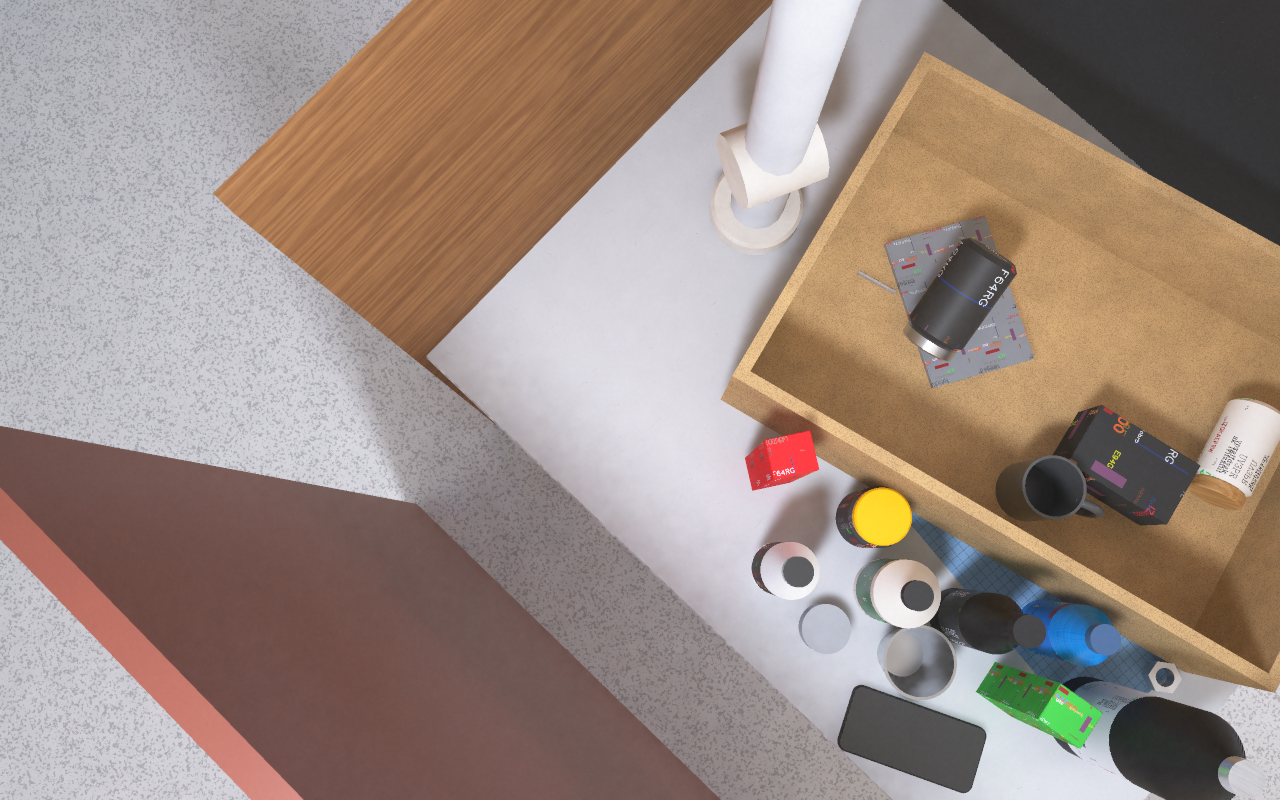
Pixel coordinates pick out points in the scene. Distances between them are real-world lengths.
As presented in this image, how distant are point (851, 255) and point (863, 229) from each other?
0.115 feet

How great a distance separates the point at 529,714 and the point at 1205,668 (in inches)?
28.60

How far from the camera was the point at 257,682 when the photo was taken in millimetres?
659

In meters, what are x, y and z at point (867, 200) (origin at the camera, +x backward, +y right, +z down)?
(-1.237, 0.271, -0.238)

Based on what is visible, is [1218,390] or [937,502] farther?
[1218,390]

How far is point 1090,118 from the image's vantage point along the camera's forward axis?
1.34 metres

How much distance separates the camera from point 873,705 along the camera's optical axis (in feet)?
3.77

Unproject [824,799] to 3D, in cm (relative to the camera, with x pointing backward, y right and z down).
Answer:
(-182.2, 32.4, 70.1)

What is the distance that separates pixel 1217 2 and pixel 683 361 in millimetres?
660

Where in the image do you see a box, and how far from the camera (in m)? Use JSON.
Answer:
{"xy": [781, 460], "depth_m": 0.991}

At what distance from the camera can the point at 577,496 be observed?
119.3 cm

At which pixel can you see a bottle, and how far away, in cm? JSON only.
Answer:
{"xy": [986, 621], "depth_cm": 100.6}

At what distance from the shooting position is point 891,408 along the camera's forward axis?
1.20m

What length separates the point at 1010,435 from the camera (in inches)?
47.12

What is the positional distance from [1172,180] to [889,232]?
393 mm

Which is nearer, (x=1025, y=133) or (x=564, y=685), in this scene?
(x=1025, y=133)

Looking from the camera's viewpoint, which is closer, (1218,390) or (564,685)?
(1218,390)

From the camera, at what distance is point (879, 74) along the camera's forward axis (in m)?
1.26

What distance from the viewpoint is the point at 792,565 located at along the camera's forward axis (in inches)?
39.59
